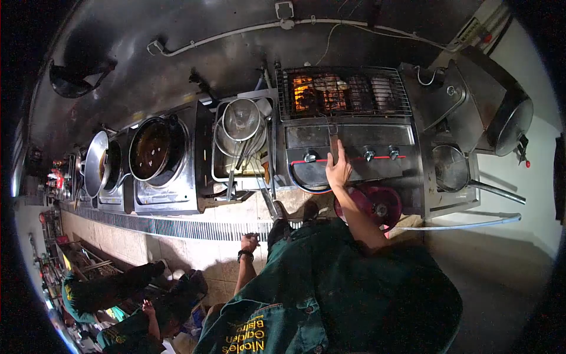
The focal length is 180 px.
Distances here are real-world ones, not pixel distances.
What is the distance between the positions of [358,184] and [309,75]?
1.802ft

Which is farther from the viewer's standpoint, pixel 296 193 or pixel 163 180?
pixel 296 193

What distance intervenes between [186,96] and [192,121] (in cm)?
53.8

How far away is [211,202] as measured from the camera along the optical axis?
894mm

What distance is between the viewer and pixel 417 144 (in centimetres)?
67.2

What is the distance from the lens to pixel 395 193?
0.788 meters

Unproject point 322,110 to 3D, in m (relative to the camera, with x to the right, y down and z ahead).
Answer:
(0.121, -0.252, 0.635)

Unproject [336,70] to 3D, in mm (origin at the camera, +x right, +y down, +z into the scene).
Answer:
(197, -464, 664)

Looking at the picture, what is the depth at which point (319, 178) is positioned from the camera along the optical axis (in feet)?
2.627

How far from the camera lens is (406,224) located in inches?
52.89

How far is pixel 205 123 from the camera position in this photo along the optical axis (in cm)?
91.1

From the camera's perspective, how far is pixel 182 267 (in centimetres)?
139.0

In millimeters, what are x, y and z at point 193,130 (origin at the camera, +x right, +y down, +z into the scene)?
(-484, -236, 795)

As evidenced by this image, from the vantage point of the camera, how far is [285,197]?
57.49 inches

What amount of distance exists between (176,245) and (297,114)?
1.663 m

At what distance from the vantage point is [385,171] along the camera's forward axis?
769 mm

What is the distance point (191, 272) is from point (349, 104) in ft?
5.698

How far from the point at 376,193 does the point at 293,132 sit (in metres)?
0.517

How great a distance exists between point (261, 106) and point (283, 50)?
43.6cm
